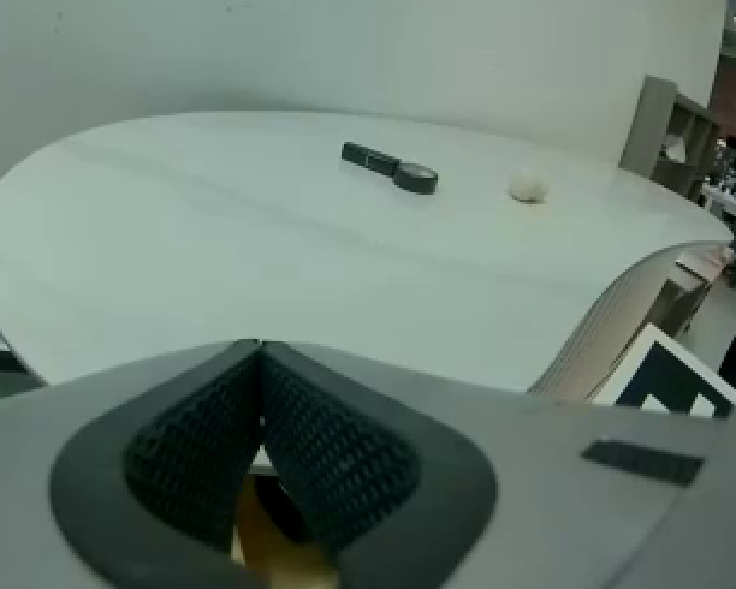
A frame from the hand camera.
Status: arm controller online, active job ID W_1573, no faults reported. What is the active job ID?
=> W_1573
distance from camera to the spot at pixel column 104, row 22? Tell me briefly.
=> Depth: 14.1 inches.
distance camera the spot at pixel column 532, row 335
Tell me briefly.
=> 9.9 inches from the camera.
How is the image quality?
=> The image is soft and slightly blurry, with fairly even, muted lighting.
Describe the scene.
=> A white table with rounded edges stands against a pale wall, with a dark object that has a rectangular handle and a round end, and a small whitish roundish item on it. Dark textured gripper fingers fill the bottom of the view. On the right are a shelf unit and part of a cluttered room.
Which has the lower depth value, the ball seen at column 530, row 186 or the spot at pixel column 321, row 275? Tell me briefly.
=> Should be the spot at pixel column 321, row 275.
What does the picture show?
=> A gripper's view of a mostly empty white table holding a dark handled object and a small pale roundish item.
